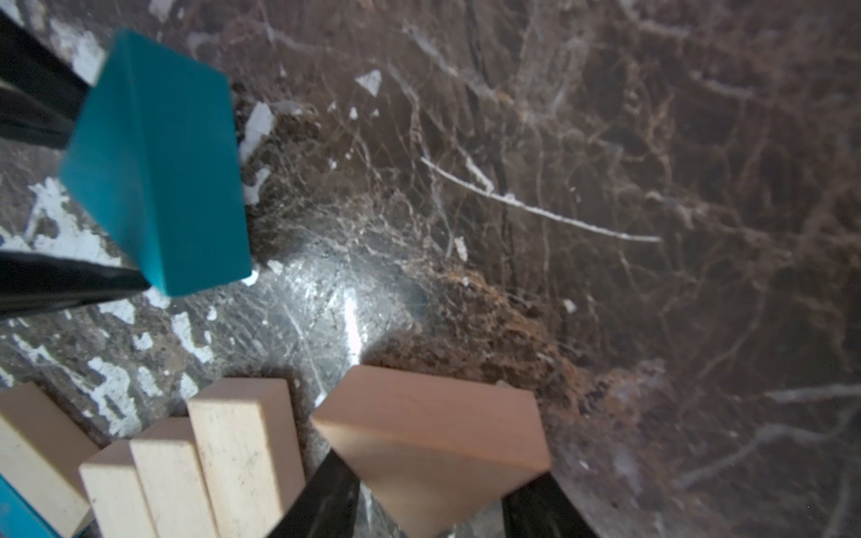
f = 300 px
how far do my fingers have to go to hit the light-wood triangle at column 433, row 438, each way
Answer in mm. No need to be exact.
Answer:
1mm right, then 24mm up, then 16mm back
